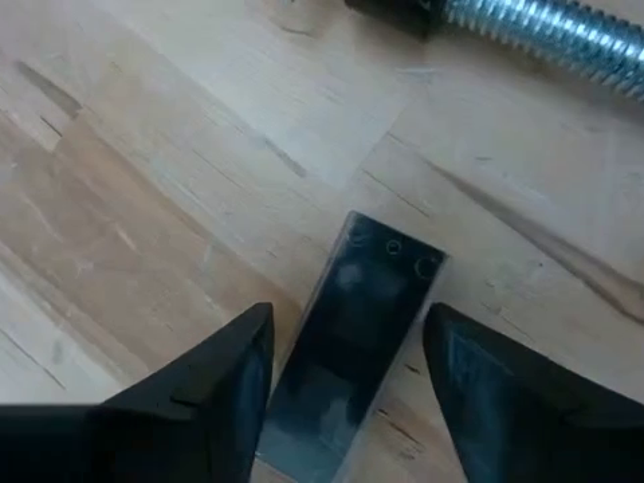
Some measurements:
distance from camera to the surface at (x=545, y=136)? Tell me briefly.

About 3.6 inches from the camera.

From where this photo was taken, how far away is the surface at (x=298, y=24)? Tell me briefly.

Estimated at 3.8 inches.

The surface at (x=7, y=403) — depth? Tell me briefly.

It's roughly 4.4 inches from the lens.

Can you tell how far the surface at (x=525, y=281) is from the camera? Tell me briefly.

About 3.6 inches.

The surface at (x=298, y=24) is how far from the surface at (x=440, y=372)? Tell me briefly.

About 3.2 inches.

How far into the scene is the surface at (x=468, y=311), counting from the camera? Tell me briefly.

The surface at (x=468, y=311) sits about 3.7 inches away.

